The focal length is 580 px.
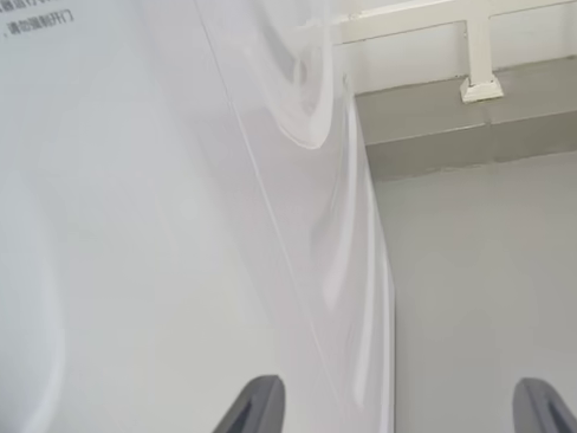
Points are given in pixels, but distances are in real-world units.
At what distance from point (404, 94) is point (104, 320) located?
104.4 cm

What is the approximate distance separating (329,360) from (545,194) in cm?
67.4

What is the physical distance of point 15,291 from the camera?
28.2cm

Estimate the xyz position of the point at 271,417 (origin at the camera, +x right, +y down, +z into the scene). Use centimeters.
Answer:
(-0.3, 3.3, 9.4)

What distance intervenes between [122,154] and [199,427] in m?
0.145

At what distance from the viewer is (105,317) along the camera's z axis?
0.259 m

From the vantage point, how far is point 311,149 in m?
0.397

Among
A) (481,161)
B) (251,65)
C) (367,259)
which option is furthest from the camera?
(481,161)

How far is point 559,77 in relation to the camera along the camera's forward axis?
1.086m

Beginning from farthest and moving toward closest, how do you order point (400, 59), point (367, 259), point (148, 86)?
1. point (400, 59)
2. point (367, 259)
3. point (148, 86)

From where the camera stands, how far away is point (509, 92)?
3.557 ft

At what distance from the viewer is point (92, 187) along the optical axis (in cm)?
22.8

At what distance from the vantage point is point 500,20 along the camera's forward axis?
44.12 inches

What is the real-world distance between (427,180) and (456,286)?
1.064ft

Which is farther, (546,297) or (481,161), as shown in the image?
(481,161)

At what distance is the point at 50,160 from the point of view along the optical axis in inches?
8.87

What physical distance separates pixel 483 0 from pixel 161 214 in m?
0.970

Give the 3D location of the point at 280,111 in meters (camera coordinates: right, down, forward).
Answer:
(-0.003, -0.055, 0.340)

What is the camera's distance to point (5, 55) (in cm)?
20.9

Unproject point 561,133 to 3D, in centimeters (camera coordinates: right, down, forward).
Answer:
(46.2, -14.6, 97.5)

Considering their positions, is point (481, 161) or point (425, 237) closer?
point (425, 237)

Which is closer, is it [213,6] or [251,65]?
[213,6]

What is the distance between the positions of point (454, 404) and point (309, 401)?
35.6 centimetres
